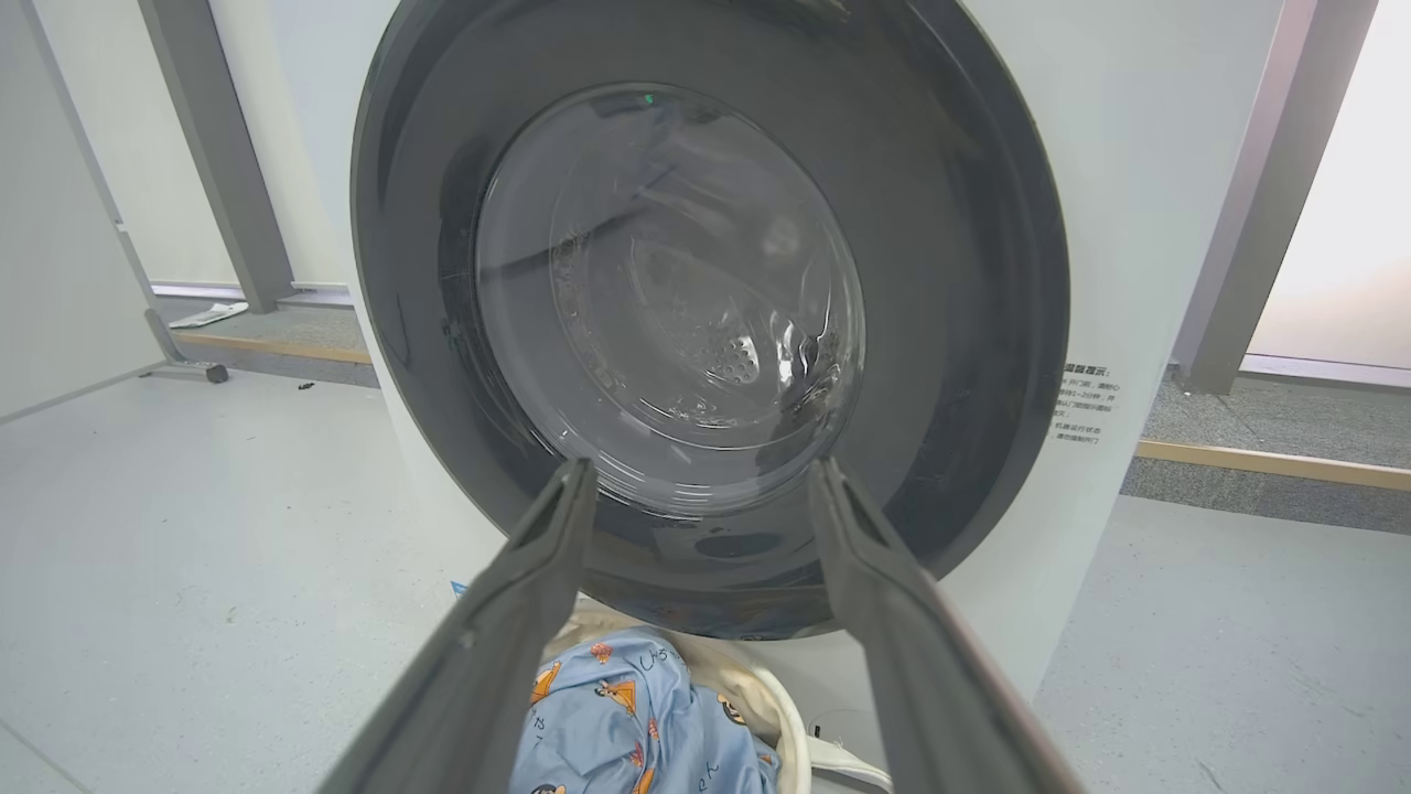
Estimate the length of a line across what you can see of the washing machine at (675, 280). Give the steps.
Real size ≈ 49.6 cm
Edges: (352, 166), (1134, 443)
Size in the image = √((1134 − 352)² + (443 − 166)²) = 830 px
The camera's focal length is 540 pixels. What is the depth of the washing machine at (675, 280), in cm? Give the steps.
Depth = focal length × real size ÷ size in the image = 540 × 49.6 ÷ 830 = 32.3 cm
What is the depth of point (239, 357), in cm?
139.9
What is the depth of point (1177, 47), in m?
0.208
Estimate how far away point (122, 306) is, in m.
1.305
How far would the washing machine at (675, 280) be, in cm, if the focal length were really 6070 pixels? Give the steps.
Depth = focal length × real size ÷ size in the image = 6070 × 49.6 ÷ 830 = 362.7 cm
